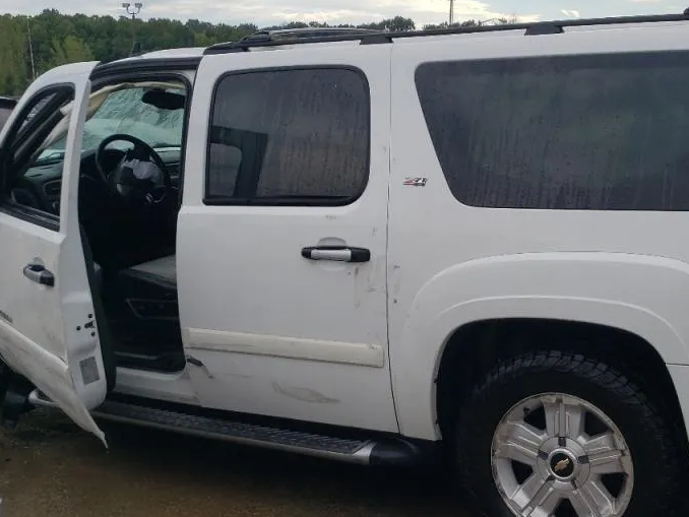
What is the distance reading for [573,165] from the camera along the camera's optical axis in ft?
10.7

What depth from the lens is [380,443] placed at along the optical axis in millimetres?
3782

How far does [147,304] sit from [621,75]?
2.60 metres

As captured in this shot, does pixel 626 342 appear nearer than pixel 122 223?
Yes

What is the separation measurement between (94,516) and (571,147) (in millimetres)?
2577

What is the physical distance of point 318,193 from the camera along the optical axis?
3.80m

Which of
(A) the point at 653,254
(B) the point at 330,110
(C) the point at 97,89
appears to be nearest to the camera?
(A) the point at 653,254

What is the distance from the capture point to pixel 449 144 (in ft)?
11.6

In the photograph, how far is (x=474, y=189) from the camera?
3.44 m

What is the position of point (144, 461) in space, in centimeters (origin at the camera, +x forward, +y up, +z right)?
(493, -101, -98)

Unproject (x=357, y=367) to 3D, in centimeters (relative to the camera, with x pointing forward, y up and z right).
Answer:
(373, -41, 5)

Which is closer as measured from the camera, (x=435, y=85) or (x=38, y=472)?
(x=435, y=85)

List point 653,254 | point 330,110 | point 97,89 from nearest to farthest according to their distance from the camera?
point 653,254 → point 330,110 → point 97,89

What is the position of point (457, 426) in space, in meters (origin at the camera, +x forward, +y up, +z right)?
(3.57, -0.62, 0.42)

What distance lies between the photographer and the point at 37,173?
4986 mm

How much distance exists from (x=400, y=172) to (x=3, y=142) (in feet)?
7.35

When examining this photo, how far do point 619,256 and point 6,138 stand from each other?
3109 mm

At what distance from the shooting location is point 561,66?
11.0ft

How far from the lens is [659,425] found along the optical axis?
3.13 metres

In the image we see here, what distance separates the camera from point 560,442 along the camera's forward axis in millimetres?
3340

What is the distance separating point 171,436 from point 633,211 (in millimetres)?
3020

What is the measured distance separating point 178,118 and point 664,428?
10.9 feet

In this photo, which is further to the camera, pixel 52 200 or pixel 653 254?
pixel 52 200
